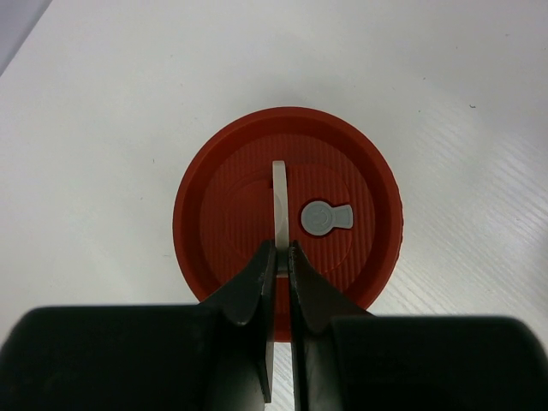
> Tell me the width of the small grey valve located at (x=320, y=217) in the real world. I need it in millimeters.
14 mm
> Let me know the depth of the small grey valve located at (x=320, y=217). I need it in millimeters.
160 mm
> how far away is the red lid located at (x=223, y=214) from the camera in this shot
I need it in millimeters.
175 mm
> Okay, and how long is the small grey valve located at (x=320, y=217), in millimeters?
24 mm
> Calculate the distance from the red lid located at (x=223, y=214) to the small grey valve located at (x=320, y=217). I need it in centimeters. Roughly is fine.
5 cm
